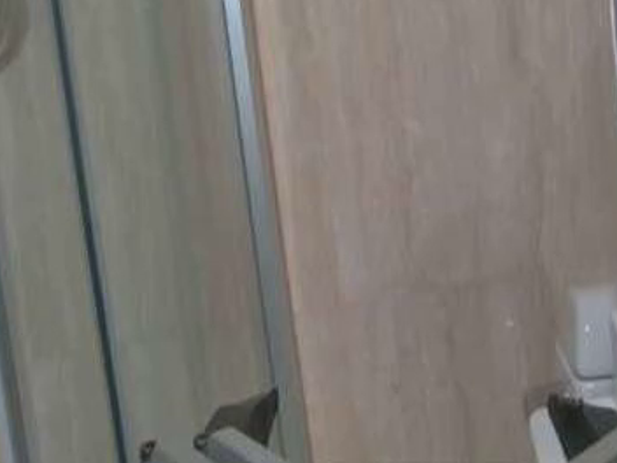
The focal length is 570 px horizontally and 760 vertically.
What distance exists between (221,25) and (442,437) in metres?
0.519

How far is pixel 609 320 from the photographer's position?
0.573m

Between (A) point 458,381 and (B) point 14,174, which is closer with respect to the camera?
(A) point 458,381

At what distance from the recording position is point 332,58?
80.5cm

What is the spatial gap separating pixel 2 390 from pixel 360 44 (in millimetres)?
549

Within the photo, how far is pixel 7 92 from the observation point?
893 mm

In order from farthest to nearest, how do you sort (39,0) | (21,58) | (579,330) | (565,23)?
(21,58)
(565,23)
(579,330)
(39,0)

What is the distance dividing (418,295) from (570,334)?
0.213 m

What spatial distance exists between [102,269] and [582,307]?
0.491 metres

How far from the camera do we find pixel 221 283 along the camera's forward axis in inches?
29.37

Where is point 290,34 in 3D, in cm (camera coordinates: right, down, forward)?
(-2.4, -20.9, 81.8)

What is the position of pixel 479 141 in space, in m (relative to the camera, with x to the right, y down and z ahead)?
(0.235, -0.093, 0.760)

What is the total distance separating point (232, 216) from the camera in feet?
2.529

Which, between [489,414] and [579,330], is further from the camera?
[489,414]

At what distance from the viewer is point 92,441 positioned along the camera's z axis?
87.1 cm

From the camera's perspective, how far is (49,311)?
88.9cm

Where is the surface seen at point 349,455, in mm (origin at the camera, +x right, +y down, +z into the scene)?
(60, 238, 806)

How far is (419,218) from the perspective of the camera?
2.561 ft

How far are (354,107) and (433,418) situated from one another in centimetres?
34.4

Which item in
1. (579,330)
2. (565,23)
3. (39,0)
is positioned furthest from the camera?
(565,23)

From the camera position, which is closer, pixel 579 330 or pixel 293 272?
pixel 579 330

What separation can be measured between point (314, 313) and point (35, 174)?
43.7 centimetres

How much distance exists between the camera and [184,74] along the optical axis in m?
0.736
